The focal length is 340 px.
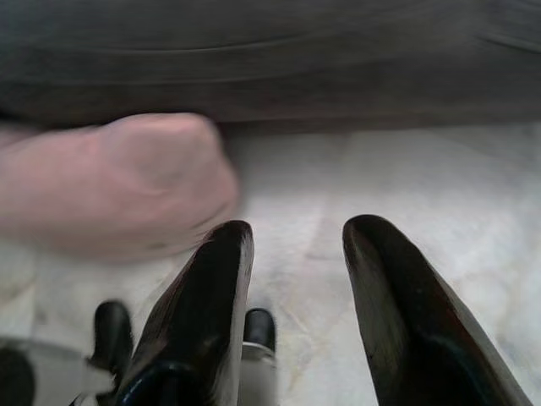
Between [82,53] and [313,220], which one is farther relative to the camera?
[313,220]

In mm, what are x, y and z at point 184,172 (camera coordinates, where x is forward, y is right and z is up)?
(434, -109, 30)

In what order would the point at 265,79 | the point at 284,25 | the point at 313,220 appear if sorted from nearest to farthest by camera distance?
the point at 284,25 < the point at 265,79 < the point at 313,220

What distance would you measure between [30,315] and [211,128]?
557mm

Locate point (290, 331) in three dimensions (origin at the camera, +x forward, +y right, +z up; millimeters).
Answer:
(633, 36, -251)

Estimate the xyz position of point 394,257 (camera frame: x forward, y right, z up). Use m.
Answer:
(0.073, 0.027, -0.013)

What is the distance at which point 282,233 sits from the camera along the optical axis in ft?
2.216

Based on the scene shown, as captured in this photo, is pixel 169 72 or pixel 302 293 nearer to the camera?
pixel 169 72

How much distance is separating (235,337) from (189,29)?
0.305 m

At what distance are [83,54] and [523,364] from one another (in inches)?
32.07

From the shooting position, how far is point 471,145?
798mm

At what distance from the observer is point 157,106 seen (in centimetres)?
38.2

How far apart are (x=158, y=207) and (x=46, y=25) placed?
0.760ft

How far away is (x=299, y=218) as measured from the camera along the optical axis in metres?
0.685

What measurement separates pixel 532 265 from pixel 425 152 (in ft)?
0.997

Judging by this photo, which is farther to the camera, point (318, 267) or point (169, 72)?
point (318, 267)

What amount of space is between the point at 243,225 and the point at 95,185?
1.258 ft

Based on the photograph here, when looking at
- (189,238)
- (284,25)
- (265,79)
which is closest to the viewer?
(284,25)

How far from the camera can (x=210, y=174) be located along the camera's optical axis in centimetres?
47.1

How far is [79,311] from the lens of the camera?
0.657m

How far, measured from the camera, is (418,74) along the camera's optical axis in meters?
0.367

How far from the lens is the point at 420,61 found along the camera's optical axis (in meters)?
0.346

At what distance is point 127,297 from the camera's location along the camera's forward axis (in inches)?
25.86
